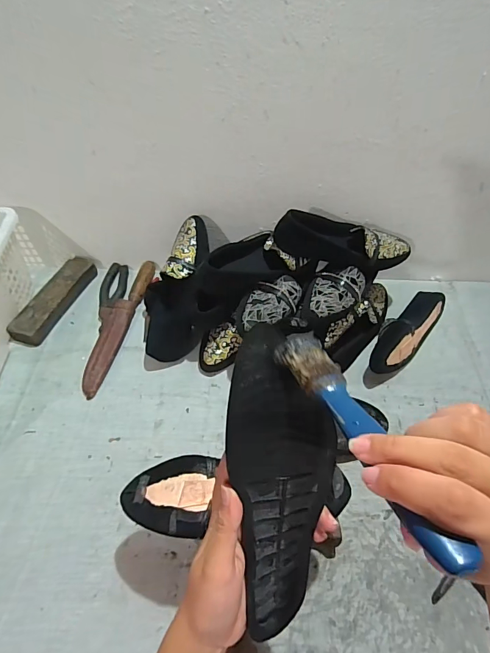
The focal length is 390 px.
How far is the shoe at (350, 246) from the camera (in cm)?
67.6
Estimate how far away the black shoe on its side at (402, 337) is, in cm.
74.8
